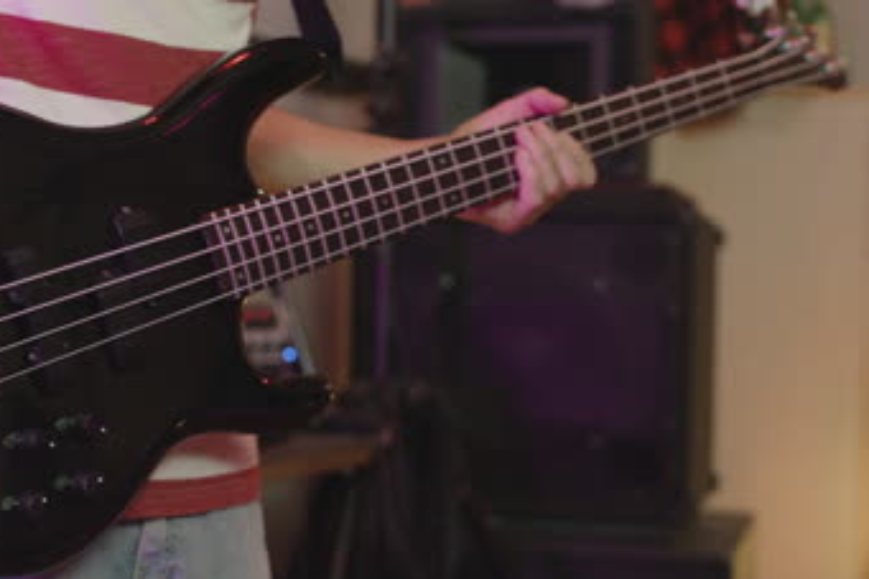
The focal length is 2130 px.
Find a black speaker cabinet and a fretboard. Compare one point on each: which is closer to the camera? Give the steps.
Black speaker cabinet: pixel (564, 350), depth ≈ 336.6 cm
Fretboard: pixel (470, 172), depth ≈ 187.0 cm
Comparison: 187.0 < 336.6
Answer: fretboard
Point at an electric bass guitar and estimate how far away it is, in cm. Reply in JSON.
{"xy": [108, 284], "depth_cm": 164.0}
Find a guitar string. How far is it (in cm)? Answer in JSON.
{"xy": [217, 299], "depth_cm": 171.3}
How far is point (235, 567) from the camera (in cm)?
173.6
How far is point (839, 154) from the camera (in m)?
3.798
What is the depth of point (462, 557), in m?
3.181
